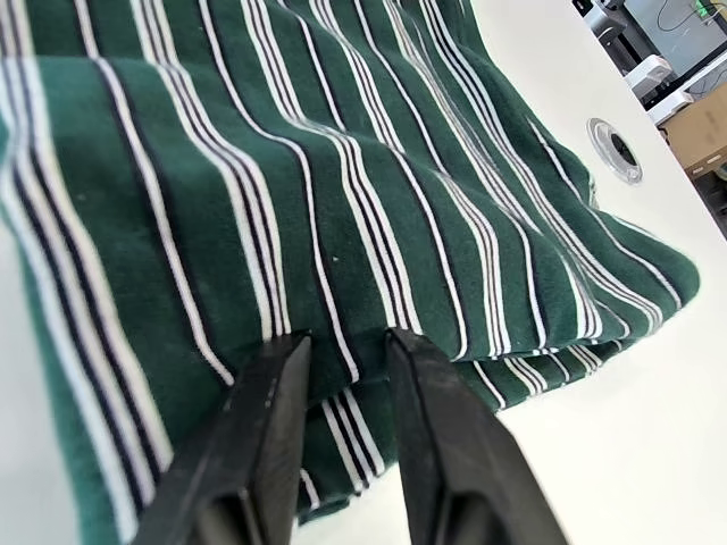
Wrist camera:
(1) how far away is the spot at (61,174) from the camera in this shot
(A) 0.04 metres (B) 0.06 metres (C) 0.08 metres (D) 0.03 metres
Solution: (C) 0.08 metres
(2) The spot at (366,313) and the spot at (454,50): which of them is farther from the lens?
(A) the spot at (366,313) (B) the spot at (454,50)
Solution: (B) the spot at (454,50)
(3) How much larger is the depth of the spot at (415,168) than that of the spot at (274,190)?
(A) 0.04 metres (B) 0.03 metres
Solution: (B) 0.03 metres
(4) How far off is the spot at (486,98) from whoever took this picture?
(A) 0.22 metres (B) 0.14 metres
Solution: (A) 0.22 metres
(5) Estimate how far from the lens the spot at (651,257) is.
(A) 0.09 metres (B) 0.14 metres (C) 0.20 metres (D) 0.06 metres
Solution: (C) 0.20 metres
